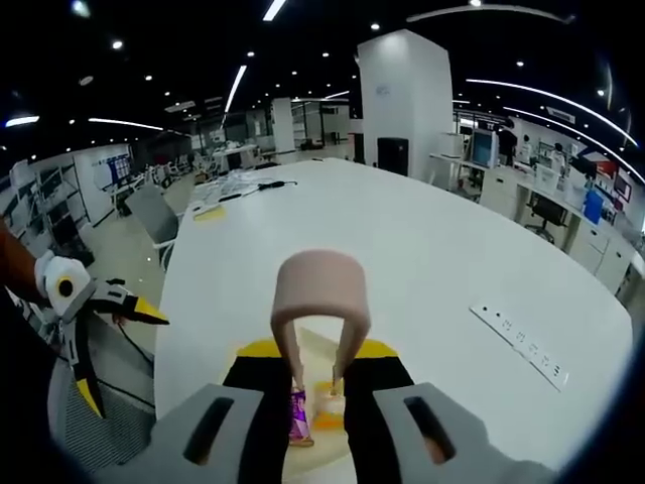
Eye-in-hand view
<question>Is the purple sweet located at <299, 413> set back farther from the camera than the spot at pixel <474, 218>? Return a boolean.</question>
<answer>false</answer>
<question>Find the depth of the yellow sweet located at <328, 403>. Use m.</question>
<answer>0.199</answer>
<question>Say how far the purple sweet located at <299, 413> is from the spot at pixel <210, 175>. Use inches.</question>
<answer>225.1</answer>
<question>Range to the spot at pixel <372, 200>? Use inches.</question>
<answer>31.9</answer>
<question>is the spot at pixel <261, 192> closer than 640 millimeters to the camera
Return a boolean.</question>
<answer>false</answer>
